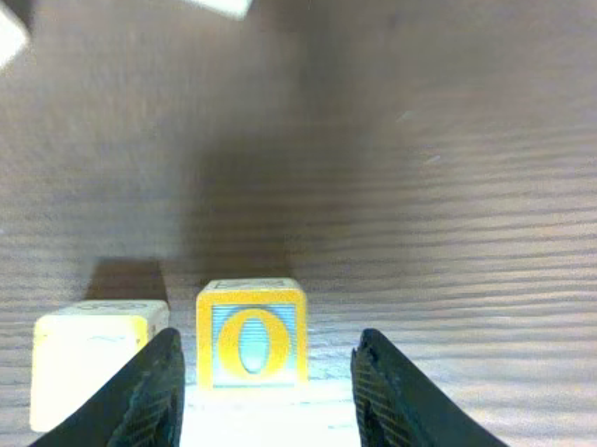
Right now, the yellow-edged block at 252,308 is 3 cm from the gripper tips.
